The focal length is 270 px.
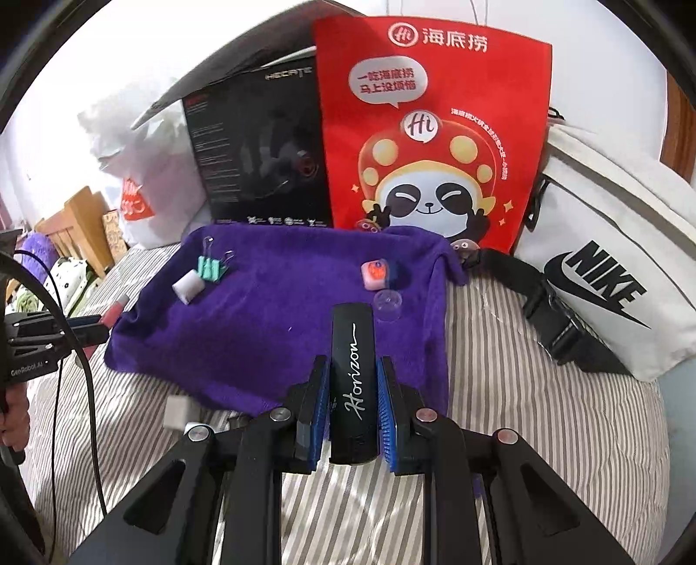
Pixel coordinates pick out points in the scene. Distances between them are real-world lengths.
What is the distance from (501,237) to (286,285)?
25.3 cm

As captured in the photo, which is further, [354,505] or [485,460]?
[354,505]

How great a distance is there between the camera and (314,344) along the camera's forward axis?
0.765 feet

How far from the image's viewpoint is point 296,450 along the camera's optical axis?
0.064 metres

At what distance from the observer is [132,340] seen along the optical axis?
8.26 inches

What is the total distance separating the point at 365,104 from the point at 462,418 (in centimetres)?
29.5

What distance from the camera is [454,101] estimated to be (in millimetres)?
189

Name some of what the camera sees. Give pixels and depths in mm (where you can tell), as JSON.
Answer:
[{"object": "clear cap", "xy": [386, 304]}, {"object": "black Horizon case", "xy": [353, 378], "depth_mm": 113}]

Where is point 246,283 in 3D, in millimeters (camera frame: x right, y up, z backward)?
(-124, 14, -292)

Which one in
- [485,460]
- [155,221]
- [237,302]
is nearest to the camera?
[485,460]

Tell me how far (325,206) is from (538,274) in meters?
0.268

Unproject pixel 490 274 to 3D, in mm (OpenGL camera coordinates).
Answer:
(164, 25, -290)

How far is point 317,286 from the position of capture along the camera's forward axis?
0.283 metres

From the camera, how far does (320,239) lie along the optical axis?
0.301 m

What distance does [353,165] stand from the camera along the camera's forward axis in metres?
0.263

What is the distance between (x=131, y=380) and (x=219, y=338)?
0.127 m

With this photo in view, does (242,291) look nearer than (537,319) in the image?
No

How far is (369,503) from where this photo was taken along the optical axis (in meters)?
0.142
